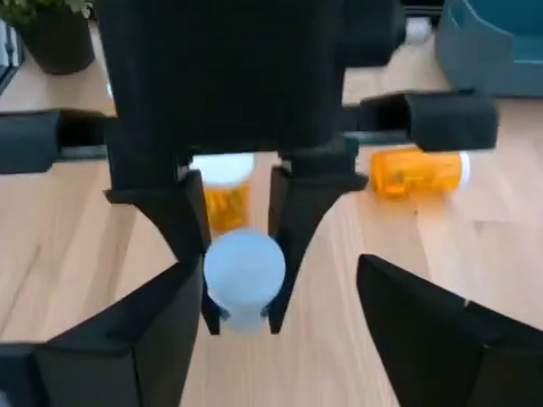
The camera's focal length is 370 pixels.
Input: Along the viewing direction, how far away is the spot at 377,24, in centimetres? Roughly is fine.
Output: ~7 cm
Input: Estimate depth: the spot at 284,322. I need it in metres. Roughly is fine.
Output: ~0.25 m
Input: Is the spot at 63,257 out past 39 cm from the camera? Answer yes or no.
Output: No
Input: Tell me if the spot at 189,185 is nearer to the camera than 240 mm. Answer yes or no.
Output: Yes
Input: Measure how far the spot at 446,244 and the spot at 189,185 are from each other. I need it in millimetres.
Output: ~241 mm
